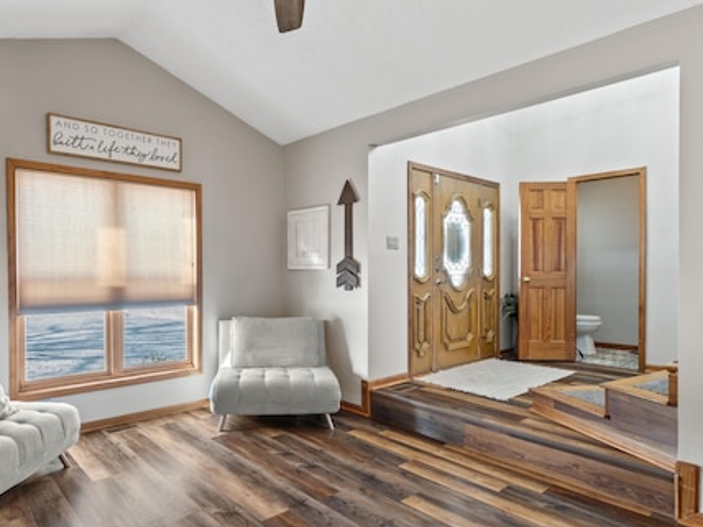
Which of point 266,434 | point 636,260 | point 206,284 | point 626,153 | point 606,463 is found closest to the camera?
point 606,463

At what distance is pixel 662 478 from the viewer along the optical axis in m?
2.53

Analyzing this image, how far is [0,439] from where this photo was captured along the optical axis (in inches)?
84.6

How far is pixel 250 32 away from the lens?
317 cm

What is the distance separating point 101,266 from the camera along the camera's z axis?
11.4 feet

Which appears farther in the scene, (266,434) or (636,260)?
(636,260)

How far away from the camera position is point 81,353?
344cm

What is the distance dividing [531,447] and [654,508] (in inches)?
24.8

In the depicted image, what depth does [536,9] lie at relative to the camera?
2.65 meters

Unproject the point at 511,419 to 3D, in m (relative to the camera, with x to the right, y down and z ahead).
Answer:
(1.04, 1.05, 3.30)

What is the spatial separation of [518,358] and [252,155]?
3.58 m

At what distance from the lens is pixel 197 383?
4.01 meters

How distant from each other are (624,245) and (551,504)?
4.59 metres

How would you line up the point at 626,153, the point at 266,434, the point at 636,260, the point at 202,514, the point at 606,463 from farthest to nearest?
the point at 636,260
the point at 626,153
the point at 266,434
the point at 606,463
the point at 202,514

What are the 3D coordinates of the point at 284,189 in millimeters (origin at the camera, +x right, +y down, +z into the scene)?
(-694, -737, 4718)

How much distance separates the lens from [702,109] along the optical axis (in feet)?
8.16

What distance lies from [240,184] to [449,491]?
306 centimetres

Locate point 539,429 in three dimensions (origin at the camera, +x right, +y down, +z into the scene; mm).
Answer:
(1146, 1041, 3111)

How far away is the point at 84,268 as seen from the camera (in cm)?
338

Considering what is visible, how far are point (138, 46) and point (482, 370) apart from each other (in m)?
4.19

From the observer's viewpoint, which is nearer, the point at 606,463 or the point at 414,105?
the point at 606,463

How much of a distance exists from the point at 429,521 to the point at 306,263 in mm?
2546

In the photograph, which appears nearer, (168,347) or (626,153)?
(168,347)
